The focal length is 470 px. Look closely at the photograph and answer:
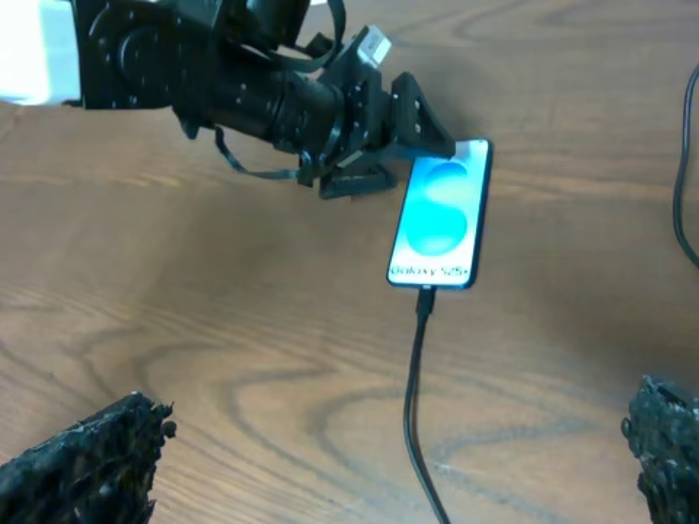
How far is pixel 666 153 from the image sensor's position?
367 mm

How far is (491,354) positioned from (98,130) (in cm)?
68.6

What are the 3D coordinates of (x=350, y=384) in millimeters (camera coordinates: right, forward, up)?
(1, 375, -97)

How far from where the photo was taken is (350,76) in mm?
373

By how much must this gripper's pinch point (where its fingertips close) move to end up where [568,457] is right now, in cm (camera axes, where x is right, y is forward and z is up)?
(13.4, 19.6, -9.1)

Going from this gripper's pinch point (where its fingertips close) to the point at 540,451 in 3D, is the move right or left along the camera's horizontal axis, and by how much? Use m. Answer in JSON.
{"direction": "right", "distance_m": 0.119}

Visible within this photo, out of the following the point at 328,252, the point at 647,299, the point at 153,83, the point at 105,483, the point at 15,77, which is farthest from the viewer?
the point at 328,252

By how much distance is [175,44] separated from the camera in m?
0.272

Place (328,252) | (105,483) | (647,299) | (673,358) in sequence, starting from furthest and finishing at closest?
1. (328,252)
2. (647,299)
3. (673,358)
4. (105,483)

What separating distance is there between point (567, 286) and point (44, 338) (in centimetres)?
54.4

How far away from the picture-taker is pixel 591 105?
0.419 m

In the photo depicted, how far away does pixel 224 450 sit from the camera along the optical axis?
39.0cm

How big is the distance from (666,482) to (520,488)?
0.801 feet

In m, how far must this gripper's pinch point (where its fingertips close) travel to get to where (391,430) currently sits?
0.267

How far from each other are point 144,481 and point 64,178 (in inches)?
29.12

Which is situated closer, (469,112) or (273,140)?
(273,140)

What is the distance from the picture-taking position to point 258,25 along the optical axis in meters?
0.308

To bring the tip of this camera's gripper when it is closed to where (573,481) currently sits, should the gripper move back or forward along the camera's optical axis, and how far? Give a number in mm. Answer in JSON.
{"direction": "forward", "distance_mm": 189}

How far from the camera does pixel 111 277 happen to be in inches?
21.80

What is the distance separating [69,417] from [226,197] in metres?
0.270

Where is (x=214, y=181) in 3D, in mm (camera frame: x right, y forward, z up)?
(-158, 571, 96)

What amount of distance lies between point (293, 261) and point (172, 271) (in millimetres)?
147

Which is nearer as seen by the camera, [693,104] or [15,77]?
[15,77]

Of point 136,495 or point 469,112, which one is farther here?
point 469,112

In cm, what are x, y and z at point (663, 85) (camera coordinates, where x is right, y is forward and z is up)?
(28.1, 40.0, 15.8)

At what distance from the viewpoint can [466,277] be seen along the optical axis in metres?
0.373

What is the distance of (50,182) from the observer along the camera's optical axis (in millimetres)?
716
